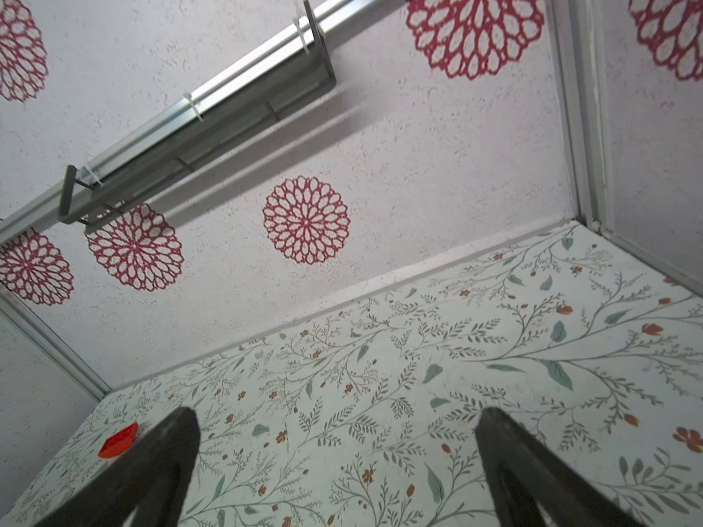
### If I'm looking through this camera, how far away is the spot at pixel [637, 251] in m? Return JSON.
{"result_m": 0.433}

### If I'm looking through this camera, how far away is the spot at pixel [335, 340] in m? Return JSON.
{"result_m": 0.518}

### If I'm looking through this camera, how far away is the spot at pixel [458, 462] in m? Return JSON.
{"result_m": 0.289}

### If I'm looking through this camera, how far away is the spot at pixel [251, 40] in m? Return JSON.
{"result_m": 0.438}

